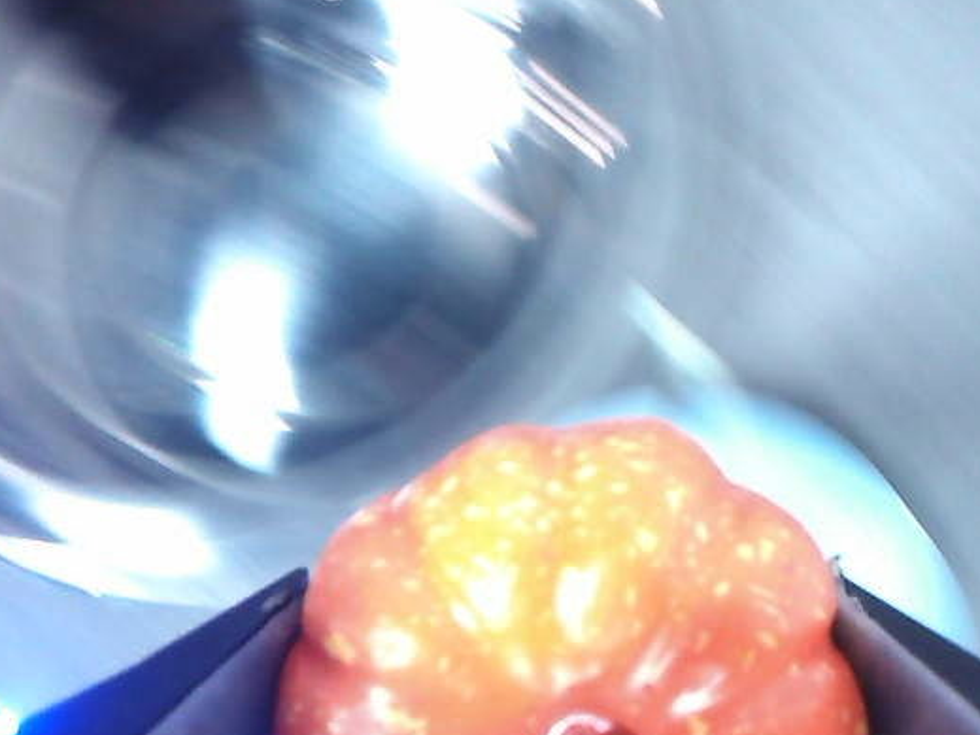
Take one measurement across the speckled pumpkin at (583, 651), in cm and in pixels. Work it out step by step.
Physical span ~ 7.5 cm
Endpoints: (295, 651), (835, 651)
Span in the image = 835 - 295 = 540 px
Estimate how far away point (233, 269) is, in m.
0.32
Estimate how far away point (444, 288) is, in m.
0.33
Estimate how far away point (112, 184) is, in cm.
29.7
